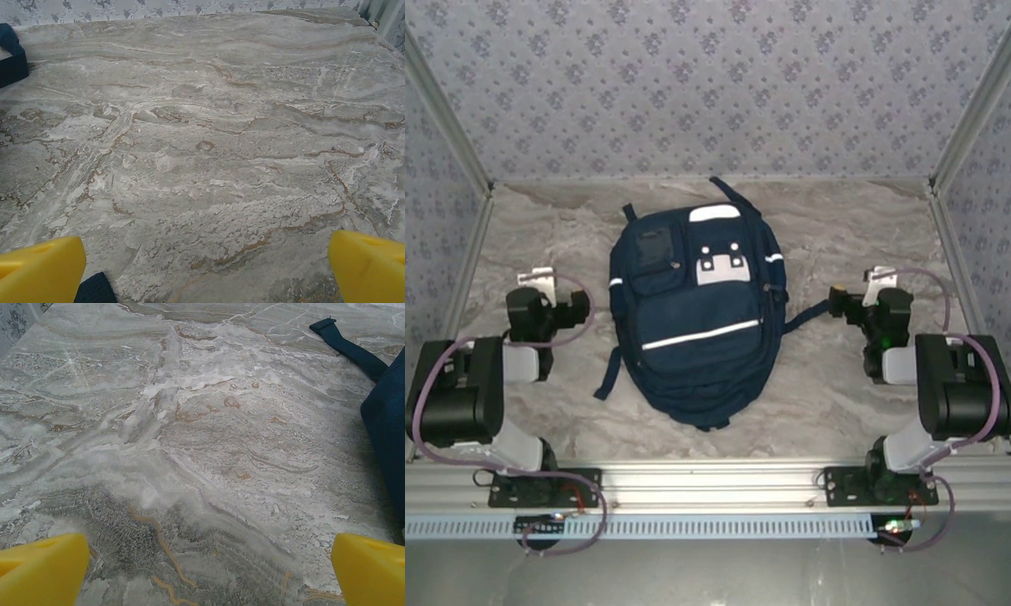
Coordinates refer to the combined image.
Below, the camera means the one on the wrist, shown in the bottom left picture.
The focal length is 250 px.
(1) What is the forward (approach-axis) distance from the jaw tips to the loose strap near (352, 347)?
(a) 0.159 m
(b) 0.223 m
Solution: (b) 0.223 m
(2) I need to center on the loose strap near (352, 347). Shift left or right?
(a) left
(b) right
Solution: (b) right
